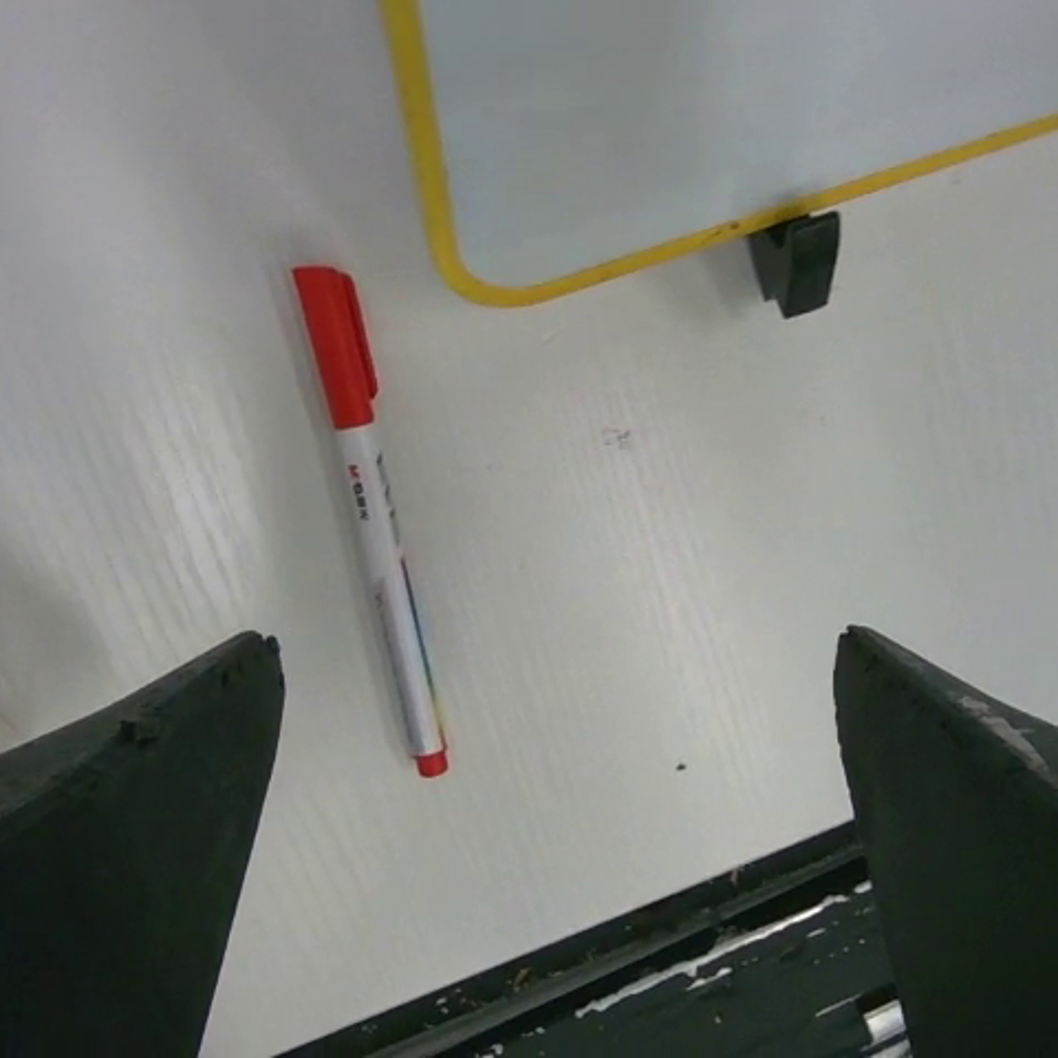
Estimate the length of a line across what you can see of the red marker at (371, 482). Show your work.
Actual span ≈ 14.1 cm
Endpoints: (320, 267), (441, 775)
Apparent span = √((441 − 320)² + (775 − 267)²) = 522 px
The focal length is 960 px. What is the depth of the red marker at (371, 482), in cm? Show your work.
Distance from the camera = focal length × actual span / apparent span = 960 × 14.1 / 522 = 25.9 cm
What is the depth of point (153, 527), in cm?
24.8
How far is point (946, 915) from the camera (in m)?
0.104
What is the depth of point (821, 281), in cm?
24.5
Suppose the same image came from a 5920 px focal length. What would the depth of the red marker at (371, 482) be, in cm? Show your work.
Distance from the camera = focal length × actual span / apparent span = 5920 × 14.1 / 522 = 159.9 cm
